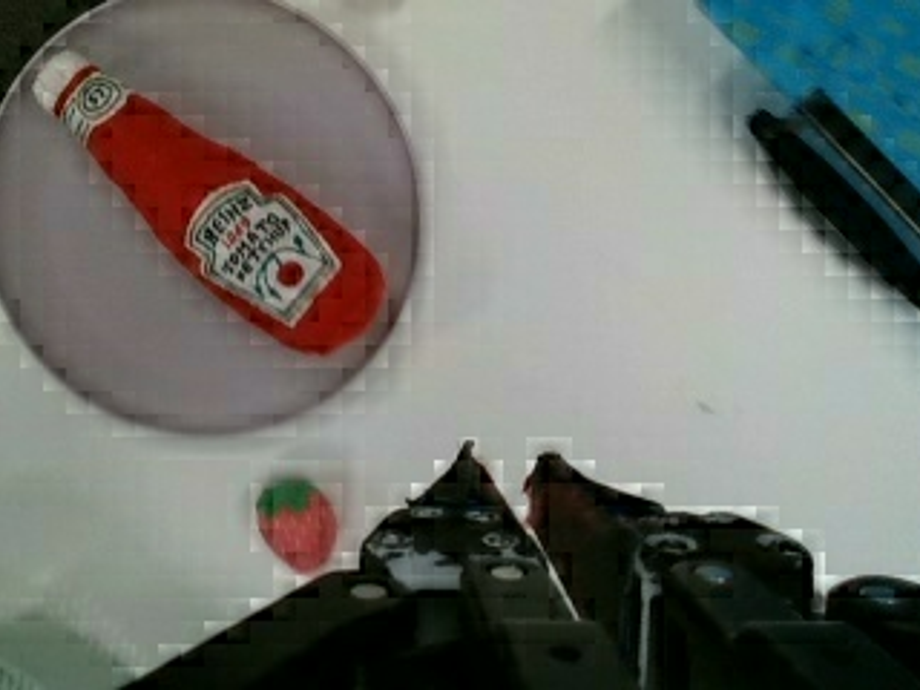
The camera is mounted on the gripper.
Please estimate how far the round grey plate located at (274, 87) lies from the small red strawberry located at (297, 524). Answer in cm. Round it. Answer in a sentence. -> The estimated distance from the small red strawberry located at (297, 524) to the round grey plate located at (274, 87) is 24 cm.
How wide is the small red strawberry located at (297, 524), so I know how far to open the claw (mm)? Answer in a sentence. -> For the small red strawberry located at (297, 524), the width is 49 mm.
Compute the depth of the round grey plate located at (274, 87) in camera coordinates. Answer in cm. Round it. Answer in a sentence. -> The round grey plate located at (274, 87) sits 49 cm from the camera.
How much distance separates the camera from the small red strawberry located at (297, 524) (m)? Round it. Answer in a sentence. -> From the lens, the small red strawberry located at (297, 524) is about 0.49 m away.
